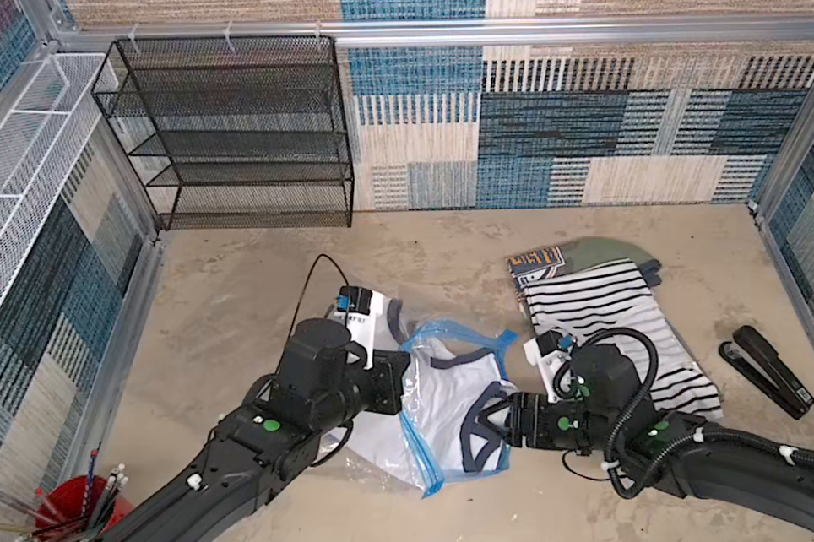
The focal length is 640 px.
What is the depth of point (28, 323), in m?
0.892
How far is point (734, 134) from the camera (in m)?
1.145
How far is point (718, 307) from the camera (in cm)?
108.5
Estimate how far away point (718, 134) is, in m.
1.144
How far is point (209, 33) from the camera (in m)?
0.937
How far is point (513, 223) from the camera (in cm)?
123.8
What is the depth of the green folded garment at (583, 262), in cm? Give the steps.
True span ≈ 26.5 cm
Endpoints: (507, 260), (659, 263)
Span in pixels = √((659 − 507)² + (263 − 260)²) = 152 px
Distance = focal length × true span ÷ span in pixels = 640 × 26.5 ÷ 152 = 111.6 cm
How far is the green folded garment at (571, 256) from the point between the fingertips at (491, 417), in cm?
38.1
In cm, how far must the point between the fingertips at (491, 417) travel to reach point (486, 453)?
5.2
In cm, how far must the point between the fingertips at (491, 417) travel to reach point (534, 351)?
11.3
